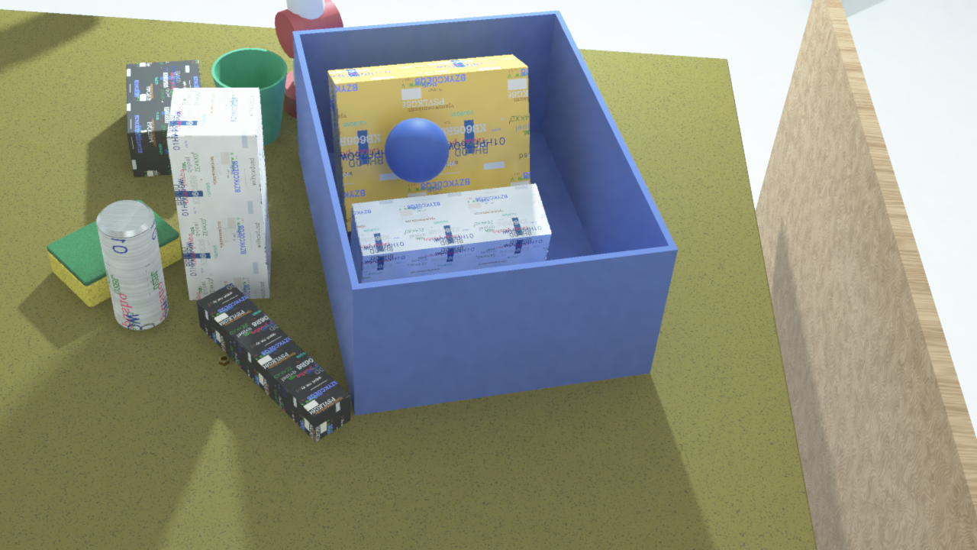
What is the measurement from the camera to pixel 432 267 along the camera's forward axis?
1338mm

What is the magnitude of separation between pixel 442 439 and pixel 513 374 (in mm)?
94

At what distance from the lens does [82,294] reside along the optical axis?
1316 millimetres

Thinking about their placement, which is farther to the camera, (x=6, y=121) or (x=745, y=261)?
(x=6, y=121)

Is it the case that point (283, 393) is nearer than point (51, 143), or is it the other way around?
point (283, 393)

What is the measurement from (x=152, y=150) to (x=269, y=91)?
146mm

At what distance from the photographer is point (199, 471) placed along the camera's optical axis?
3.880ft

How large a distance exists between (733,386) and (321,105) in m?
0.56

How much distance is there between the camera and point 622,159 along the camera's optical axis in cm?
128.8

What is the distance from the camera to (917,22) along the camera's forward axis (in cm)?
314.3

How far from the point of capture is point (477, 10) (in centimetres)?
306.0

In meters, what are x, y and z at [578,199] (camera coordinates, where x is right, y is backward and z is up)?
(0.101, -1.455, 0.084)

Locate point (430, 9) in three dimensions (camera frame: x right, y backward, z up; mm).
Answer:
(-136, -3050, 624)

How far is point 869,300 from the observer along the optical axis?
135.6 centimetres

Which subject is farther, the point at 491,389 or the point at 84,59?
the point at 84,59

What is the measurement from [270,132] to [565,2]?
1724mm

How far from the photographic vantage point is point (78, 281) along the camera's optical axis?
1305mm

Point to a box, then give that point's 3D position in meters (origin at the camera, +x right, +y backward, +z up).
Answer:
(220, 189), at (-0.255, -1.237, 0.081)
